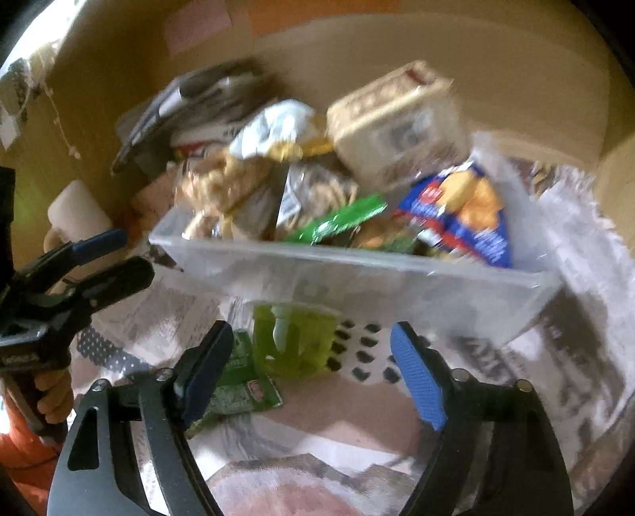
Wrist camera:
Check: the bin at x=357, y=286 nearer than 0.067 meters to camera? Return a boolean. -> false
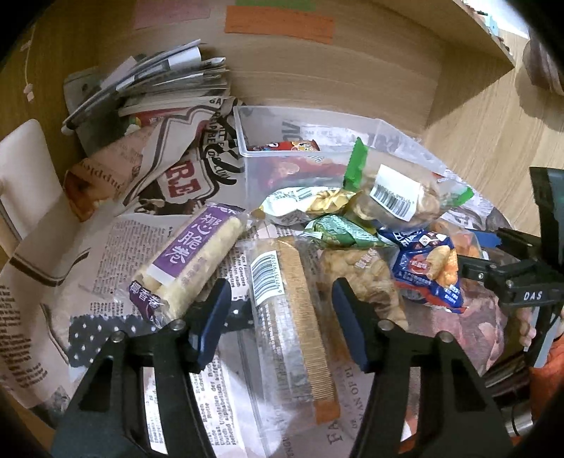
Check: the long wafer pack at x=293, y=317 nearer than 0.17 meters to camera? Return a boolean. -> true
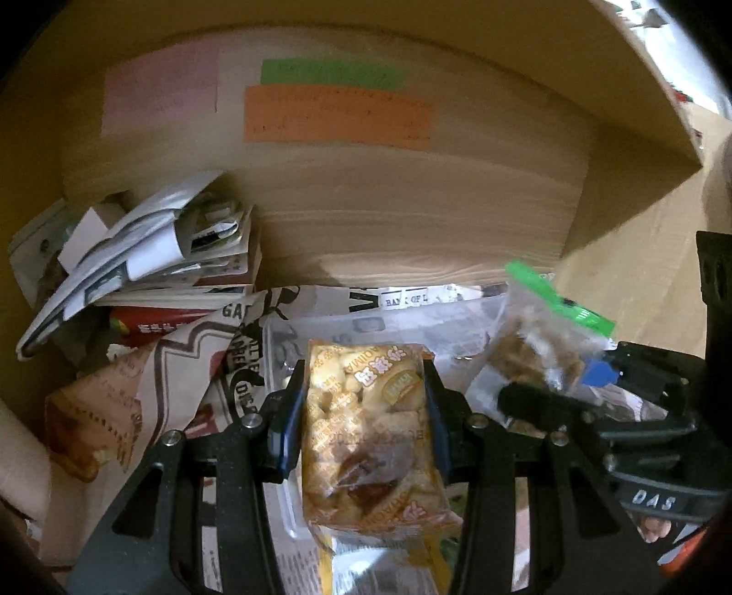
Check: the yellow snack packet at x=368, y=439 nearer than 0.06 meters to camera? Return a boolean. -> false
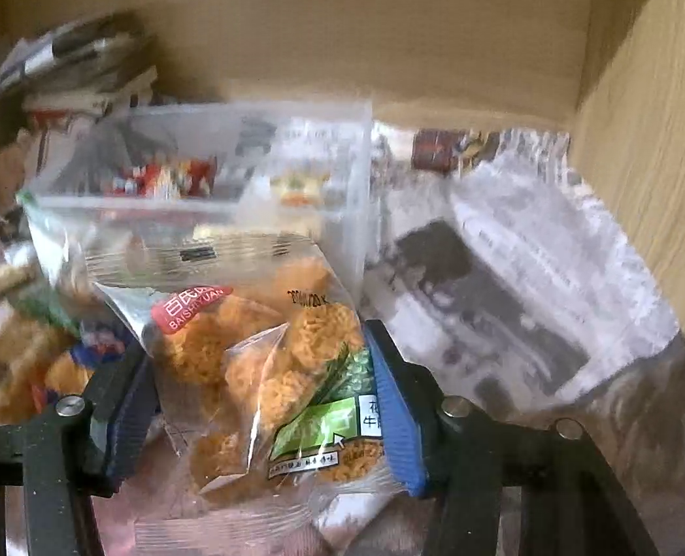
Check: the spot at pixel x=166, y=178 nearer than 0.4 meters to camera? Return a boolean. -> true
